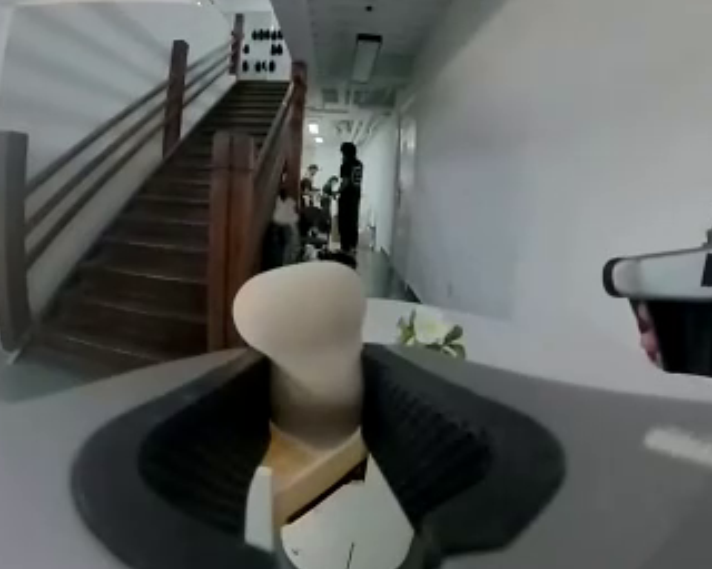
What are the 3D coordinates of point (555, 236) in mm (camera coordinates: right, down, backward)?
(752, -145, -1189)

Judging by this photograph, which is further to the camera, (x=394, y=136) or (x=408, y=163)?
(x=394, y=136)

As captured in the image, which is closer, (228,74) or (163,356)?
(163,356)

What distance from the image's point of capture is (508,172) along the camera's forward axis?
4.910 feet

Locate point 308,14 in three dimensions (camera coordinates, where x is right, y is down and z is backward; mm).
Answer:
(-354, -2185, -2121)

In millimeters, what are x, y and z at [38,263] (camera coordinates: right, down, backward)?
(-1953, 4, -1594)

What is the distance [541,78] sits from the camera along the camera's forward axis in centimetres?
111.5

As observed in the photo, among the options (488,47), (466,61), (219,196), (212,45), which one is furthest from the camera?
(212,45)

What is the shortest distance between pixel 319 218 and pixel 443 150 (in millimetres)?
1787

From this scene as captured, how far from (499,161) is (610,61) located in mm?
832

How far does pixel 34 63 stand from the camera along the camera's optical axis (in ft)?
3.73

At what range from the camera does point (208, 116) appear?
11.807 feet

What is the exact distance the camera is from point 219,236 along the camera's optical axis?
129.5 centimetres

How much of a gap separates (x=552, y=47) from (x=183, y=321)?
89.07 inches

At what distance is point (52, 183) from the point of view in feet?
5.16

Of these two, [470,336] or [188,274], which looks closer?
[470,336]

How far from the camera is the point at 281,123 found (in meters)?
2.21

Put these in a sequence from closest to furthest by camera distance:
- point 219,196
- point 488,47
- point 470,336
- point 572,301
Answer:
point 470,336
point 572,301
point 219,196
point 488,47

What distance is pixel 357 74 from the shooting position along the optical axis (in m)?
2.97

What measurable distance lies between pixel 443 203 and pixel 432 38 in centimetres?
161.5

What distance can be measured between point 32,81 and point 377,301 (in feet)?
7.46

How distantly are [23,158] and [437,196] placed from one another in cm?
286.5

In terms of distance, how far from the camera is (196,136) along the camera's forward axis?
3237mm
